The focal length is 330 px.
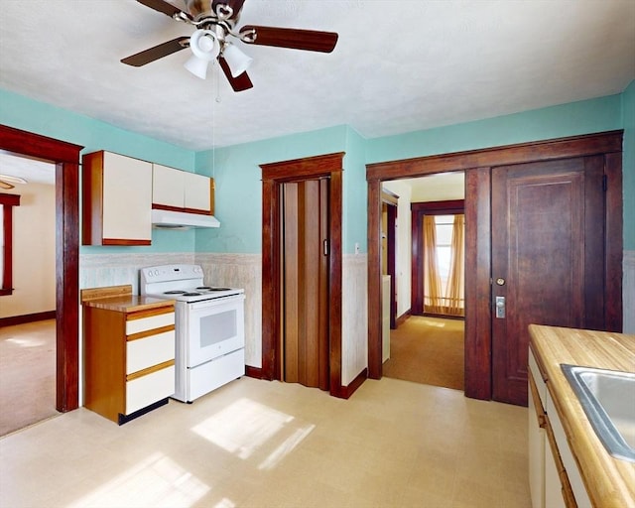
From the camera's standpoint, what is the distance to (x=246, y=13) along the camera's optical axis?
1.62m

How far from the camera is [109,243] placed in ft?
8.93

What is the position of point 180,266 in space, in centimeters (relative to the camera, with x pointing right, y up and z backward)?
(-145, -13, -352)

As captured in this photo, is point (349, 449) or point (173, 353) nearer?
point (349, 449)

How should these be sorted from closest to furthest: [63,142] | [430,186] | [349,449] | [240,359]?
[349,449]
[63,142]
[240,359]
[430,186]

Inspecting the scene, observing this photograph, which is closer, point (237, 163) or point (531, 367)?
point (531, 367)

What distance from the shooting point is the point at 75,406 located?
2777 mm

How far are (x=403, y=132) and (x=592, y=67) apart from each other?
1.44m

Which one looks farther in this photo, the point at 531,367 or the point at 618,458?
the point at 531,367

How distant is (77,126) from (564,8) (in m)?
3.38

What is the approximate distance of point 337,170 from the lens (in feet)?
9.79

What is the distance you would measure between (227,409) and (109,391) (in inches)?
36.3

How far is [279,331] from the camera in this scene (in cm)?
340

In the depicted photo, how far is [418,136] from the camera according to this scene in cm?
318

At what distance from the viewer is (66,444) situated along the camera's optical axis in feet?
7.45

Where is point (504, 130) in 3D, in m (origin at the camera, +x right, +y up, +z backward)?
(1.59, 1.05, -2.82)

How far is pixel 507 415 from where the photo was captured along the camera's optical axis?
2693 mm

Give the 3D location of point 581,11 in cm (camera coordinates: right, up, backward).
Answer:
(126, 116, -158)

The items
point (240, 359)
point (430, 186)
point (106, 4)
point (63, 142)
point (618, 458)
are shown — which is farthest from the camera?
point (430, 186)

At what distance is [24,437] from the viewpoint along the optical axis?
2.36m

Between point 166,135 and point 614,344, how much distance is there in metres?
3.76

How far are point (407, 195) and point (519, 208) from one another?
3.49 meters

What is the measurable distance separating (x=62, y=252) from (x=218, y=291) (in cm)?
131
